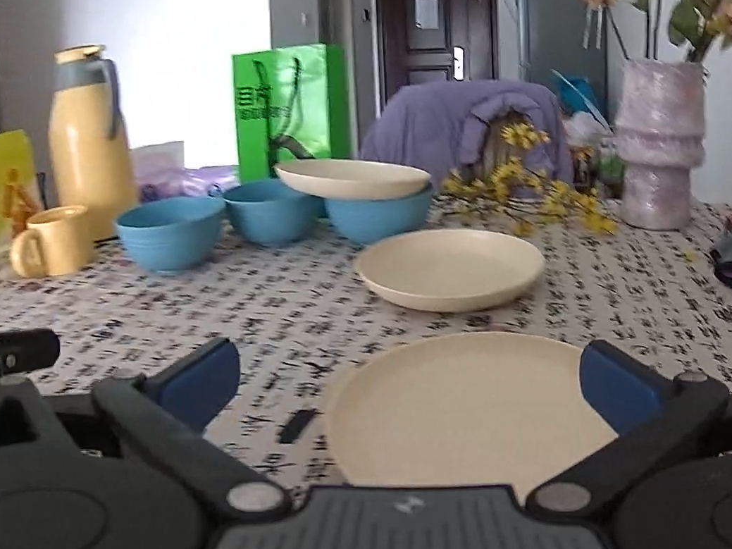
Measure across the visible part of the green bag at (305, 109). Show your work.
Actual size ≈ 18.8 cm
Edges: (234, 115), (348, 107)
Apparent size = √((348 − 234)² + (115 − 107)²) = 114 px
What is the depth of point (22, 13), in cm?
318.2
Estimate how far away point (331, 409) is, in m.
0.31
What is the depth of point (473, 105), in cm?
141.3
